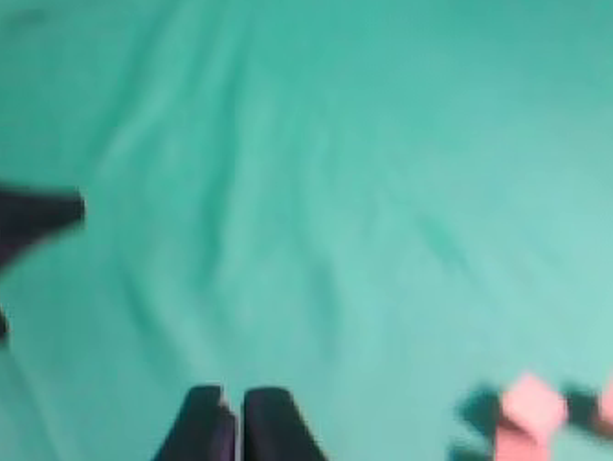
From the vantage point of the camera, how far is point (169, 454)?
0.317ft

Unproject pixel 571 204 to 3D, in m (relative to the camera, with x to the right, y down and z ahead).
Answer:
(0.204, -0.021, 0.717)

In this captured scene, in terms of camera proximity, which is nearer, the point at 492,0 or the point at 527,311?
the point at 527,311

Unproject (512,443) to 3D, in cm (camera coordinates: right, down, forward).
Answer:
(12.3, 12.8, 56.4)

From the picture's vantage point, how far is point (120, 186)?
2.472 ft

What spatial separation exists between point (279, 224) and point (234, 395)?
0.505 ft

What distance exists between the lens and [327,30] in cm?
87.1

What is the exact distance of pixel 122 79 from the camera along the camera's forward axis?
33.10 inches

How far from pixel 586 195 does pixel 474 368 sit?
0.605 ft

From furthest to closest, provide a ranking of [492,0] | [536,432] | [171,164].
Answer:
[492,0]
[171,164]
[536,432]

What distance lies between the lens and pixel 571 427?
602 mm

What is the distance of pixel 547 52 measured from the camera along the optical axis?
831mm

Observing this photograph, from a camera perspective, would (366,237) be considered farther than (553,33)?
No

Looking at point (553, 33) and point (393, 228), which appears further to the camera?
point (553, 33)

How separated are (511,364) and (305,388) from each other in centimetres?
14.0

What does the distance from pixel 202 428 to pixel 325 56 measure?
30.30 inches

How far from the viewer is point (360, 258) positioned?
694 millimetres

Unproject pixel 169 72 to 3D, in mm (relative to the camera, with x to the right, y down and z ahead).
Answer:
(-130, -150, 841)

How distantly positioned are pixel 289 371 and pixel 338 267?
0.320 ft

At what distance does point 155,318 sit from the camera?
2.185ft

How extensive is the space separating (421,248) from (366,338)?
3.62 inches

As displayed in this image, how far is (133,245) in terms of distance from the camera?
71.2cm

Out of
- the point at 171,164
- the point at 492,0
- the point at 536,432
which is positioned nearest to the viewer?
the point at 536,432
